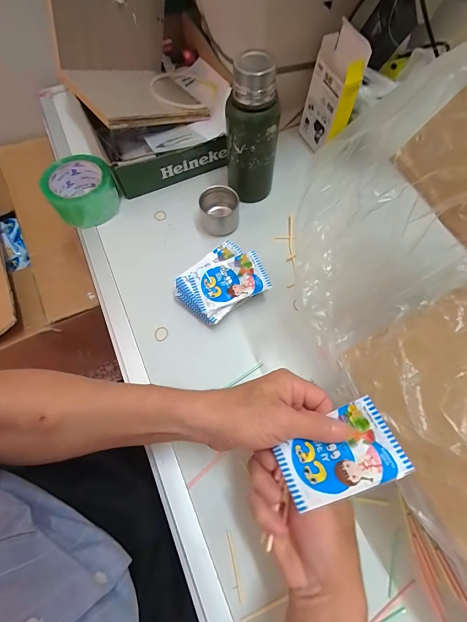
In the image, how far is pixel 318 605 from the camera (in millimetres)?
236

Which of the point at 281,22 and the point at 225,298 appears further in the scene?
the point at 281,22

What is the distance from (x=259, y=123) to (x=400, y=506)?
494 millimetres

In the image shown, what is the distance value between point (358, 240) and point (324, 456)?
190 millimetres

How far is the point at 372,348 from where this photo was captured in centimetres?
30.0

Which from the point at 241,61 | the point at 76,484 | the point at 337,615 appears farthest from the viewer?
the point at 76,484

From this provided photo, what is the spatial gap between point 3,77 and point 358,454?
3.004 ft

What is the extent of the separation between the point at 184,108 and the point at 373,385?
552 mm

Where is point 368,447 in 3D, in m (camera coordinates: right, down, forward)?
(0.117, 0.118, 0.276)

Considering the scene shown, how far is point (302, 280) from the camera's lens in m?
0.296

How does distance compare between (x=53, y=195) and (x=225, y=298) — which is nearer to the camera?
(x=225, y=298)

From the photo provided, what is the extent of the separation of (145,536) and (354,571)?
28.5 centimetres

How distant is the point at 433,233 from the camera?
0.843 feet

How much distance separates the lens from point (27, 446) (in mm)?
287

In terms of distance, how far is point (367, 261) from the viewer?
29.0 centimetres

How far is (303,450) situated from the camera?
0.905 ft

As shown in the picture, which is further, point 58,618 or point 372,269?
point 372,269

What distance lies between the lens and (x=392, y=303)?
297 mm

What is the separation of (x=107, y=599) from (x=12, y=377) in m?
0.202

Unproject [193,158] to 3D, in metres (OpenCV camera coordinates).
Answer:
(-0.066, -0.252, 0.529)

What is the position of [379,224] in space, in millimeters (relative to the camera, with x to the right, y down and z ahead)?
(121, -72, 267)

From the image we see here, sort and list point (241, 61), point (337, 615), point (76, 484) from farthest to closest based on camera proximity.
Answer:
point (76, 484) → point (241, 61) → point (337, 615)

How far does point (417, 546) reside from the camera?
13.45 inches
